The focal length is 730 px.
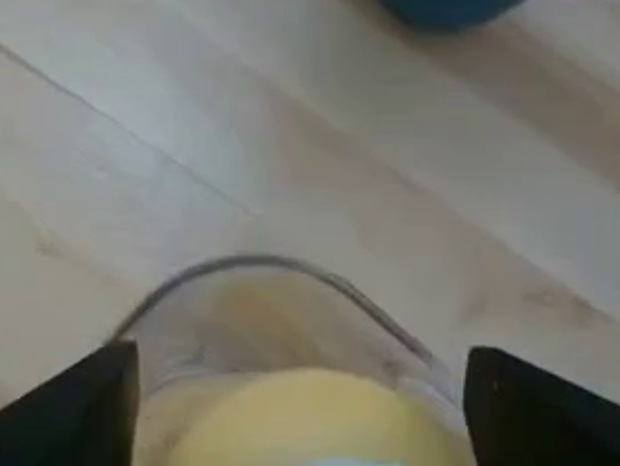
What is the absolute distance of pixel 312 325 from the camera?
0.806ft

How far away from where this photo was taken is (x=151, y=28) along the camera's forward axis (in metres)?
0.25

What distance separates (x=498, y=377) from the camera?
0.10 meters

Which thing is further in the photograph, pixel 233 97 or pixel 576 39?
pixel 576 39

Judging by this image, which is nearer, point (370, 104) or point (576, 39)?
point (370, 104)

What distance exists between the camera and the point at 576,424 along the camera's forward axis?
81 mm

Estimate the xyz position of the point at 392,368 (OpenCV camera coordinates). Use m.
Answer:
(0.027, 0.046, 0.250)

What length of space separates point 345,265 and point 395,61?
0.08 meters

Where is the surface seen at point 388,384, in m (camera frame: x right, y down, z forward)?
(0.026, 0.051, 0.249)

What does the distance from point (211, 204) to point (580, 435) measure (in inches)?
7.06

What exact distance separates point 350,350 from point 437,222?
0.185 ft

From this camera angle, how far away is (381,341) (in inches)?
9.88

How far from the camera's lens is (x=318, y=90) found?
0.26 m

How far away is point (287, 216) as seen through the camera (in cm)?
25.1

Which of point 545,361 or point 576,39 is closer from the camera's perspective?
point 545,361

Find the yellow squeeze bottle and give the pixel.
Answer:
(292, 460)

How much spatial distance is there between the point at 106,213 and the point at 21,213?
0.03 m

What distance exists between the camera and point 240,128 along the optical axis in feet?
0.83
